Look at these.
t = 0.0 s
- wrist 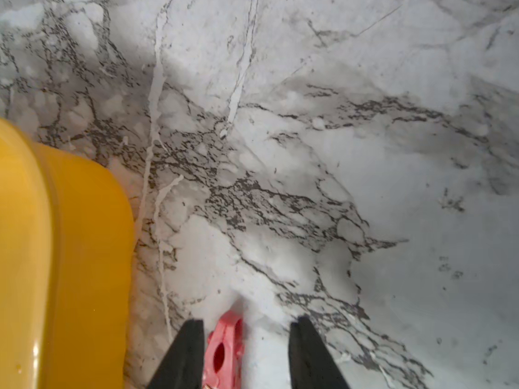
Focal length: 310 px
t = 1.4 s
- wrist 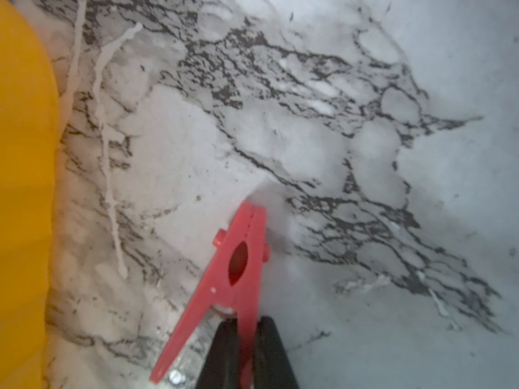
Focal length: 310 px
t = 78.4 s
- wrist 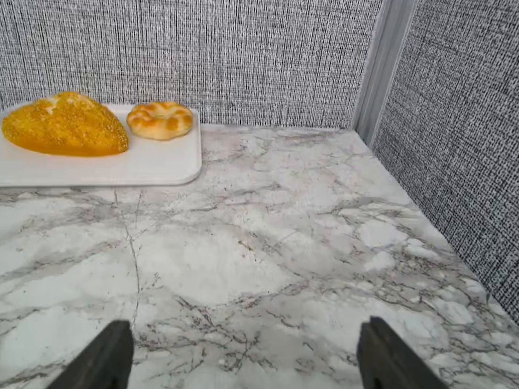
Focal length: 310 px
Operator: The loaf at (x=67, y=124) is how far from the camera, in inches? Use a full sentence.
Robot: The camera sees the loaf at (x=67, y=124) at a depth of 15.4 in.
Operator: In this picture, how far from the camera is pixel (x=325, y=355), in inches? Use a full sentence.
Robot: Looking through the camera, pixel (x=325, y=355) is about 9.7 in away.
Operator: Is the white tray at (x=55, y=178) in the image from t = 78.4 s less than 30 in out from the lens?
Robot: Yes.
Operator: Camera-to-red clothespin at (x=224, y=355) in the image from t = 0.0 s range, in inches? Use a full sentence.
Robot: The range from the camera to the red clothespin at (x=224, y=355) in the image from t = 0.0 s is 5.7 in.
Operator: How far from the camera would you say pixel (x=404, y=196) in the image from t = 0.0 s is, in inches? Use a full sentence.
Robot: The estimated depth of pixel (x=404, y=196) in the image from t = 0.0 s from the camera is 5.3 in.
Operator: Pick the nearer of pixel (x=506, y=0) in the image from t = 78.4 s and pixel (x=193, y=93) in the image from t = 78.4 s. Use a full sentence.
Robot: Comparing pixel (x=506, y=0) in the image from t = 78.4 s with pixel (x=193, y=93) in the image from t = 78.4 s, the nearer to the camera is pixel (x=506, y=0) in the image from t = 78.4 s.
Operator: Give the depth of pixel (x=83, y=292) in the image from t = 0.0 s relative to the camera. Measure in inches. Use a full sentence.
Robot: The range from the camera to pixel (x=83, y=292) in the image from t = 0.0 s is 4.7 in.
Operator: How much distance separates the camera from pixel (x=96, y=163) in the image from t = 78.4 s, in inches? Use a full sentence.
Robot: The distance between the lens and pixel (x=96, y=163) in the image from t = 78.4 s is 15.9 in.
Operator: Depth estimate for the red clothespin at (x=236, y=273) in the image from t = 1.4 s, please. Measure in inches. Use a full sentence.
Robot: Seen from the camera, the red clothespin at (x=236, y=273) in the image from t = 1.4 s lies at a depth of 3.8 in.
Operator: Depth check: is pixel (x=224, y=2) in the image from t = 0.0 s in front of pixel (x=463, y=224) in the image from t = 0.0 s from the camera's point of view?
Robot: No.
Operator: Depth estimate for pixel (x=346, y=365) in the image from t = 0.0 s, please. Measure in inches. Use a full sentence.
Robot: The depth of pixel (x=346, y=365) in the image from t = 0.0 s is 5.5 in.
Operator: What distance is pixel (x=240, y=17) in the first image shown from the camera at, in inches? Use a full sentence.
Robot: Pixel (x=240, y=17) in the first image shown lies at roughly 6.2 in from the camera.
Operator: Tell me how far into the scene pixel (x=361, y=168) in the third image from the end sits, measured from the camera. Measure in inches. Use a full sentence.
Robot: The camera sees pixel (x=361, y=168) in the third image from the end at a depth of 5.5 in.
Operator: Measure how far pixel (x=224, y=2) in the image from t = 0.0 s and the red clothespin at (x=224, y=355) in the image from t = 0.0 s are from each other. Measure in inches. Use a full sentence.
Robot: Taking depth into account, pixel (x=224, y=2) in the image from t = 0.0 s and the red clothespin at (x=224, y=355) in the image from t = 0.0 s are 6.5 in apart.
